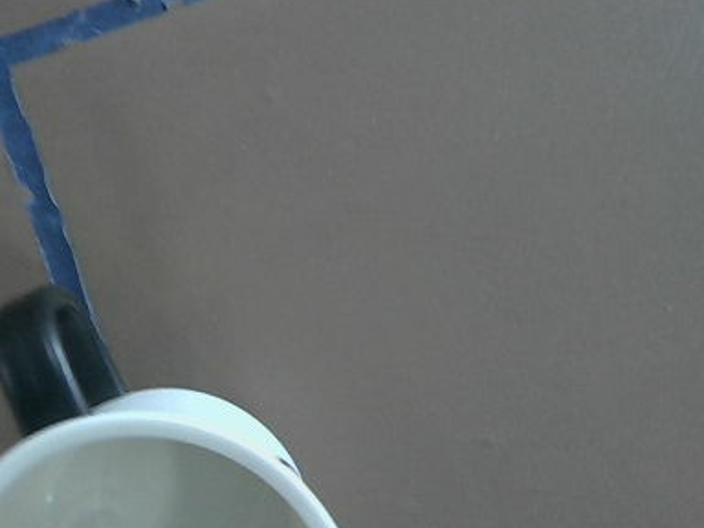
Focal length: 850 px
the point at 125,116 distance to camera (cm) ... 26
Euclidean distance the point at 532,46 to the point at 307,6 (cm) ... 7
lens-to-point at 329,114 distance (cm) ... 27
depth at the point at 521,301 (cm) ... 28
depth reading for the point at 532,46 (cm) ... 28
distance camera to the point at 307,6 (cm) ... 27
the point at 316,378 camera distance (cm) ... 27
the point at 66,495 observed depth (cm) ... 25
